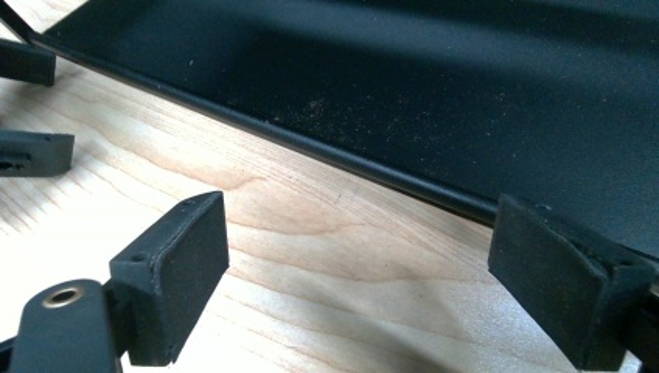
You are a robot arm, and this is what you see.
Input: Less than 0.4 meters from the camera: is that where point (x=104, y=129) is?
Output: yep
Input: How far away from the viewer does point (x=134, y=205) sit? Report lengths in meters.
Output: approximately 0.150 meters
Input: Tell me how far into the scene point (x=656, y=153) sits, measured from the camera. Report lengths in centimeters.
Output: approximately 12.1 centimeters
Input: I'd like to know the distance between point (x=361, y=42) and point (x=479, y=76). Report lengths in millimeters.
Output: approximately 61 millimeters
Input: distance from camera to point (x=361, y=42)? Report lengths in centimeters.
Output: approximately 17.5 centimeters
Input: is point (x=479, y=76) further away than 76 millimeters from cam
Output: yep
